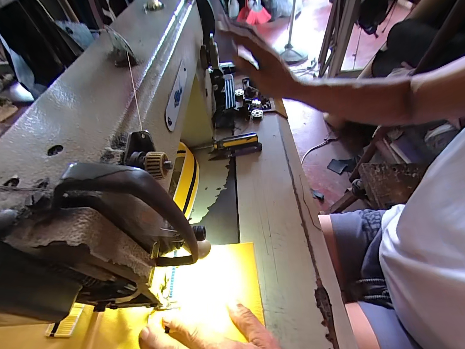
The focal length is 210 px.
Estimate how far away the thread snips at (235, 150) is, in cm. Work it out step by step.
Edges: (210, 156), (262, 146)
Actual span ≈ 9.9 cm
Apparent span = √((262 − 210)² + (156 − 146)²) = 53 px
Depth = focal length × actual span / apparent span = 210 × 9.9 / 53 = 39.2 cm
